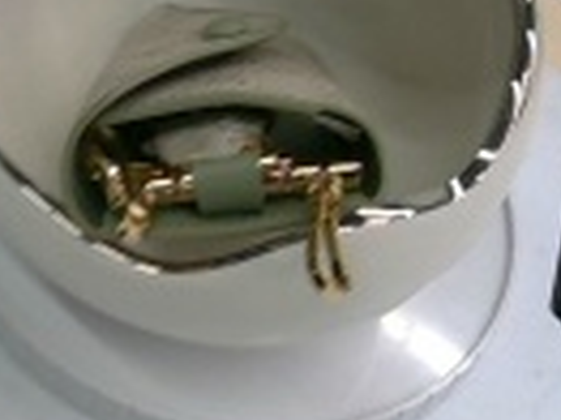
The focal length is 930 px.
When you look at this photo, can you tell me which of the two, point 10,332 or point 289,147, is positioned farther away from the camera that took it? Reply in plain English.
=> Comparing point 10,332 with point 289,147, the object at greater depth is point 10,332.
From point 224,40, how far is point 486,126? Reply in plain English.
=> The direct distance between point 224,40 and point 486,126 works out to 0.055m.
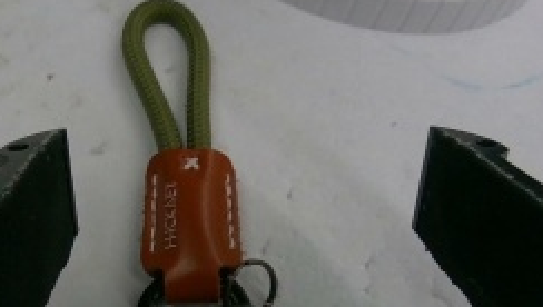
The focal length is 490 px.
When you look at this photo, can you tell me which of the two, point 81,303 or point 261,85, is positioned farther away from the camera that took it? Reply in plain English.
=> Comparing point 81,303 with point 261,85, the object at greater depth is point 261,85.
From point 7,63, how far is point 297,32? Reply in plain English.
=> The direct distance between point 7,63 and point 297,32 works out to 0.099m.
